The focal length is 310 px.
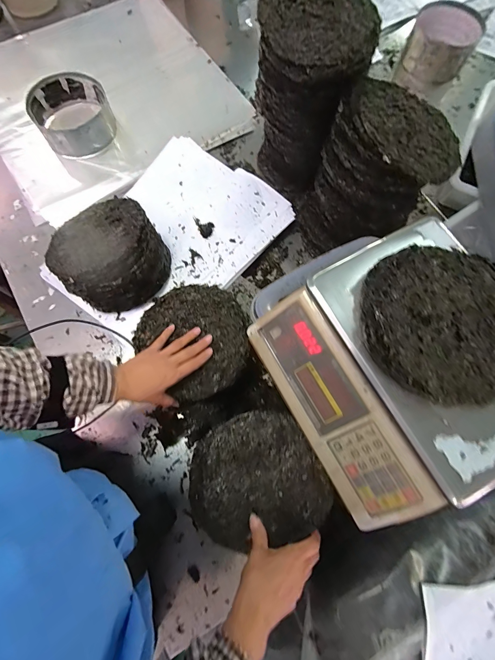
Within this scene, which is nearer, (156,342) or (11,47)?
(156,342)

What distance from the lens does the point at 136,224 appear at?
1.889 ft

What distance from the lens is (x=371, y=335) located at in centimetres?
39.0

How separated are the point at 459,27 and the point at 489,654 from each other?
1.381 metres

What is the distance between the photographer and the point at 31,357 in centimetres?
38.1

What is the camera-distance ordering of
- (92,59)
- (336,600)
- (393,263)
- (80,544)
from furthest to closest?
1. (92,59)
2. (336,600)
3. (393,263)
4. (80,544)

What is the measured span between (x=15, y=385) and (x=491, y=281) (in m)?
0.585

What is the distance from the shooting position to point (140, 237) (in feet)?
1.861

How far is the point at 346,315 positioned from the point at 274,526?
0.334 m

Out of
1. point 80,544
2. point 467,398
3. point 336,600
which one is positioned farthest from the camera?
point 336,600

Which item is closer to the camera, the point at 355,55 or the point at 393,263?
the point at 393,263

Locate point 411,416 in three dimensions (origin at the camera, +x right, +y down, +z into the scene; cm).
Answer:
(19.9, 10.6, 38.3)

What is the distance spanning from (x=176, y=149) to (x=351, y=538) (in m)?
0.917

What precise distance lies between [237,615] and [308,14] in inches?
33.55

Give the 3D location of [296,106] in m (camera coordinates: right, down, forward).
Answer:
(0.090, -0.410, 0.575)

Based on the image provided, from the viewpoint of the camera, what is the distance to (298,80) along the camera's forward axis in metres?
0.526

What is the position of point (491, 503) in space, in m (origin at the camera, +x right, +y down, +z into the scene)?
(0.364, 0.258, 0.468)

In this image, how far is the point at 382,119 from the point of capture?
1.686 ft

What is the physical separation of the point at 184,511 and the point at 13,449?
441 millimetres

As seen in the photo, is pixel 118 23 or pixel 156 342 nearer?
pixel 156 342

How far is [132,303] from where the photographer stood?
0.620 meters

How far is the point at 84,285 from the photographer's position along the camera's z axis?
1.836 feet

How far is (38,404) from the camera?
0.363 metres
